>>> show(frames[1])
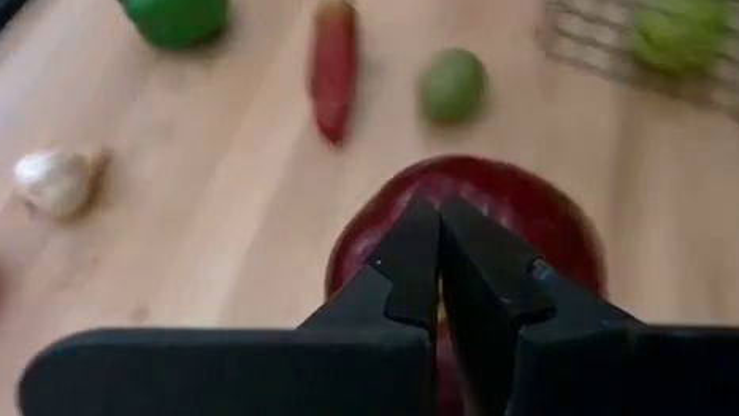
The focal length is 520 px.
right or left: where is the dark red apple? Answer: Right.
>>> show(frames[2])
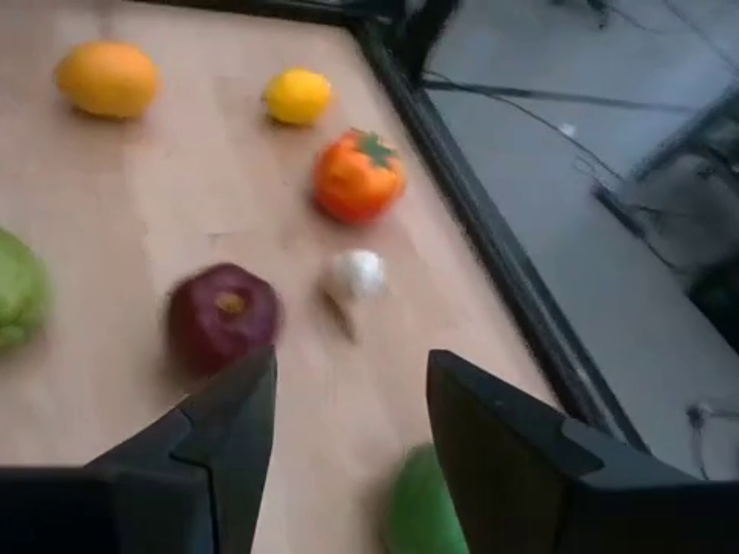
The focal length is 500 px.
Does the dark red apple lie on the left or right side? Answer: Left.
